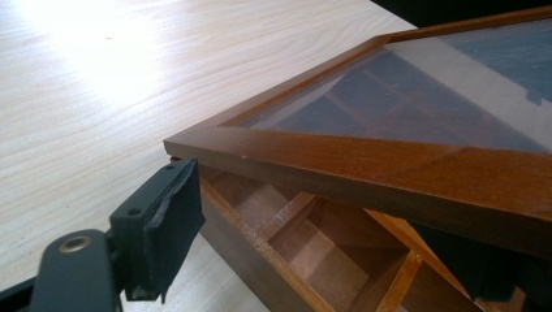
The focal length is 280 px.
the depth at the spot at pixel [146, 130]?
Around 0.23 m.

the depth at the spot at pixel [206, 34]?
Around 0.34 m.

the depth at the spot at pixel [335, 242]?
Around 0.19 m.

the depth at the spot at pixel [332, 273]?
Around 0.18 m.

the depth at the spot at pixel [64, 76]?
Around 0.24 m.

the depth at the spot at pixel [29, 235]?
Around 0.16 m.

